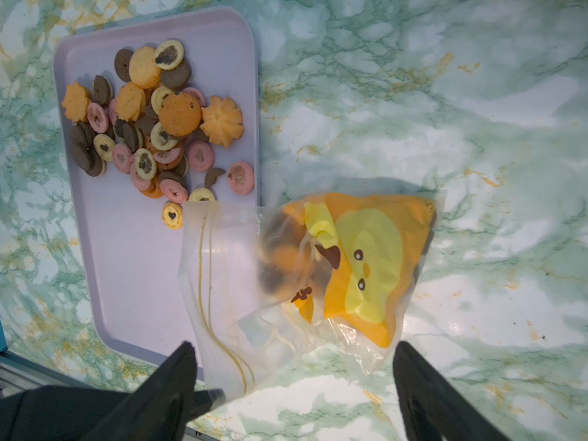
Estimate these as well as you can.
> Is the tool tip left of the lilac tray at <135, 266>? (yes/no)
no
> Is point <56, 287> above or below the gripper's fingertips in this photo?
above
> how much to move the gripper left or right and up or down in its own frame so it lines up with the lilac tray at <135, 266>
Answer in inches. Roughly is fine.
8 in left; 4 in down
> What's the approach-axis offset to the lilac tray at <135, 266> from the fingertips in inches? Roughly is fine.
8 in
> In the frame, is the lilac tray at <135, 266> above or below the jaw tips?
above
